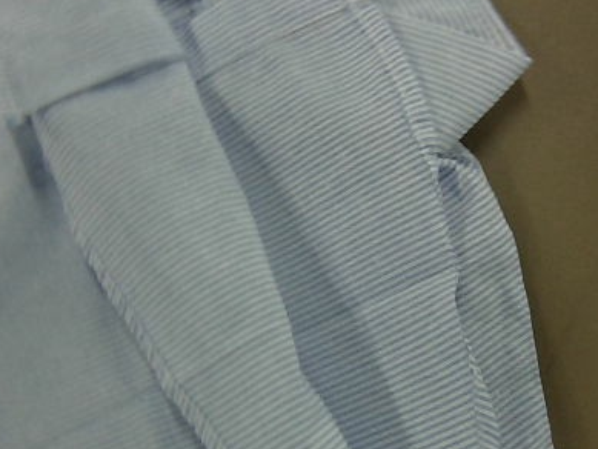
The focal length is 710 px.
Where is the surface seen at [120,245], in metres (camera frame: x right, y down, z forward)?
(-0.065, 0.008, 0.270)

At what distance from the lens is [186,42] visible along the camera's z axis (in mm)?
290

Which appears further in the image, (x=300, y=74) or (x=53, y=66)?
(x=53, y=66)

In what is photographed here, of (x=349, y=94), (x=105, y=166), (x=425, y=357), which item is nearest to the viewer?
(x=425, y=357)

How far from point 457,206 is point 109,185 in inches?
5.14

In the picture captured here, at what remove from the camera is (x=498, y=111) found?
260mm

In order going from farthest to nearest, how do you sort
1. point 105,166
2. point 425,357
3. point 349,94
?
point 105,166 → point 349,94 → point 425,357

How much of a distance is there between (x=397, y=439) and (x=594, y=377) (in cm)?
7.2

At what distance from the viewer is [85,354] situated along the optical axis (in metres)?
0.27

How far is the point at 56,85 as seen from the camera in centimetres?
29.6

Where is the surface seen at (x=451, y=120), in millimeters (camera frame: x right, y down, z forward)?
(54, -37, 250)

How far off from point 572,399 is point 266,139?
0.475 ft

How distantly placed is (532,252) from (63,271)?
17.8 cm

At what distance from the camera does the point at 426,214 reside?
0.800 ft

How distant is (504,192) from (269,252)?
0.289ft

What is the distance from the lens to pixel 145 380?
0.27 metres

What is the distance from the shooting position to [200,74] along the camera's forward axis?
0.28m

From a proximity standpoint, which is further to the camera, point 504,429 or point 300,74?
point 300,74

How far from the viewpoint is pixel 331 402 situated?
245 mm

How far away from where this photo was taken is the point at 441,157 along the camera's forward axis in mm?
250

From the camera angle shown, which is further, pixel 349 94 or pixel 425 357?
pixel 349 94

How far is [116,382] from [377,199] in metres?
0.12

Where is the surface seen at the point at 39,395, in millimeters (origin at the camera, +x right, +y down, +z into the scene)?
(-97, 65, 275)
